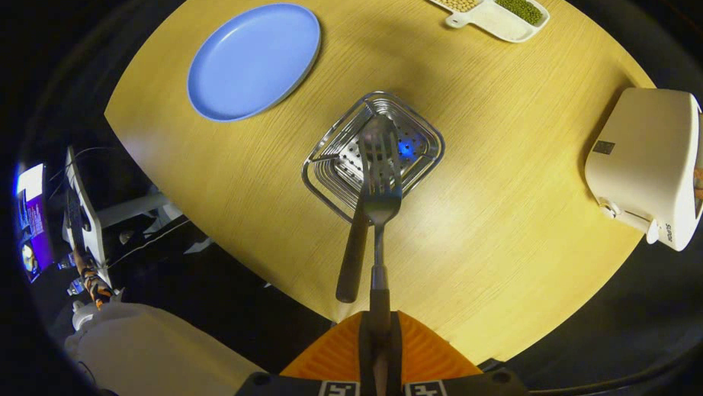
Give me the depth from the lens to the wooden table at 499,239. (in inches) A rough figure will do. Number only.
10
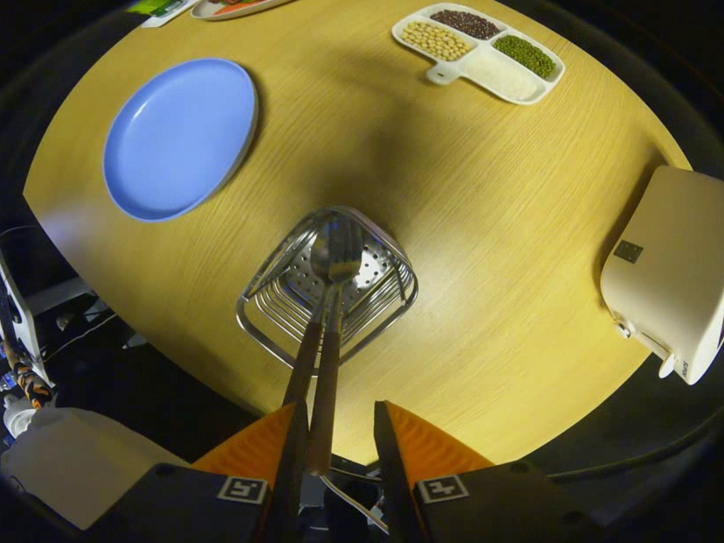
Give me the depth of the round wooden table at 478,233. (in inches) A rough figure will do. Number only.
9
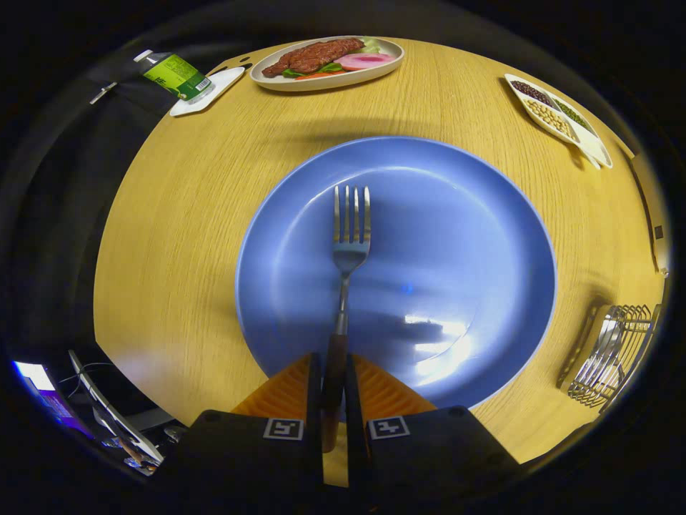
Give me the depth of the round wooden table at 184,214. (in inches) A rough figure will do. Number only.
8
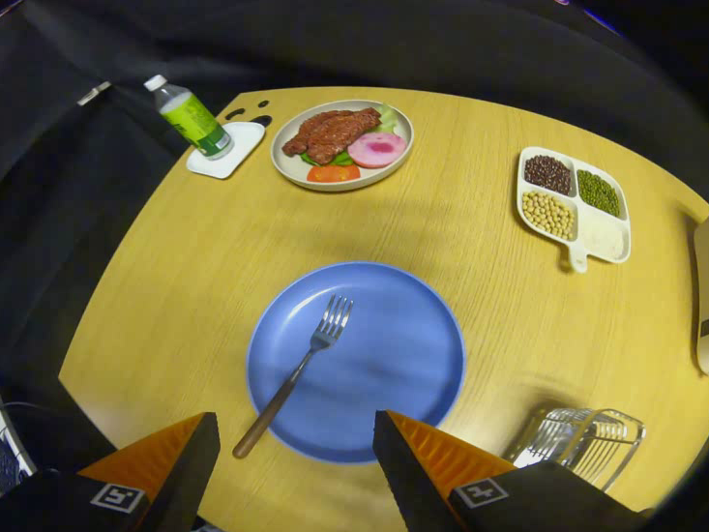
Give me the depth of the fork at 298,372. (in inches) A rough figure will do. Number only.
11
